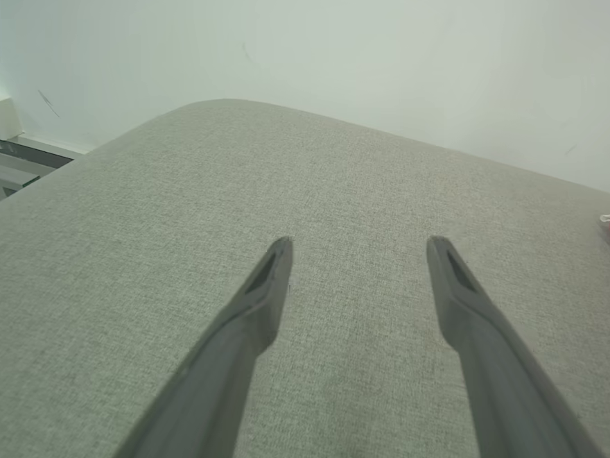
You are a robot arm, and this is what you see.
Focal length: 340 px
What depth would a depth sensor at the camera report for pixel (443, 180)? Approximately 32.8 cm
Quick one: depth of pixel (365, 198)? Approximately 28.6 cm
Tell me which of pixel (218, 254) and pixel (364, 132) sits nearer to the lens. Pixel (218, 254)
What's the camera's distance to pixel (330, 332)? Approximately 19.2 cm
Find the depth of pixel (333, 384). Approximately 17.1 cm
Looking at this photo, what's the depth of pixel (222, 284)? Approximately 21.5 cm
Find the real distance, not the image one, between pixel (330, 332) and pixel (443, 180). Approximately 21.6 cm
